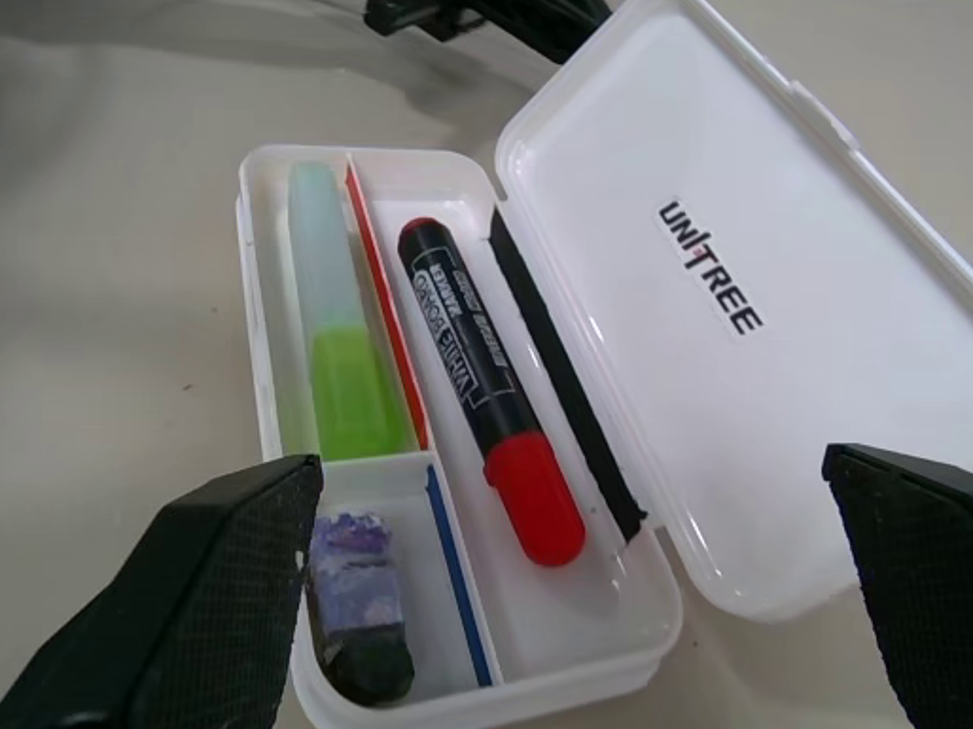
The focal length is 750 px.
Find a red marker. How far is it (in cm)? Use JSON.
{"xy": [523, 474], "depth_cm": 19.5}
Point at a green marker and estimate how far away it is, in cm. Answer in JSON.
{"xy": [356, 398], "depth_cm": 19.9}
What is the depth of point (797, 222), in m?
0.19
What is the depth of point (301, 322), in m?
0.23
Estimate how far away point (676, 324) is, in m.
0.20
